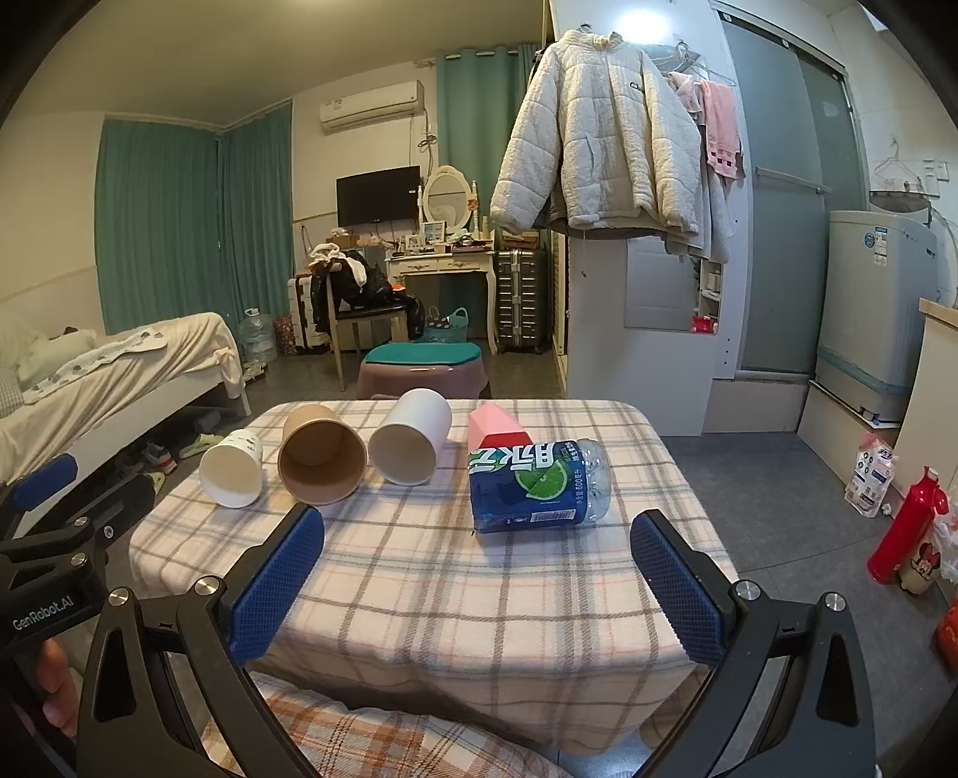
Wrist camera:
<question>How wide is the white cup at (407,444) where the fingers would close on it? No need to be exact.</question>
<answer>6cm</answer>
<question>Range to the white cup at (407,444)? No need to be exact.</question>
<answer>35cm</answer>
<question>camera to the stool at (394,368) distance pls
No need to be exact.</question>
<answer>89cm</answer>
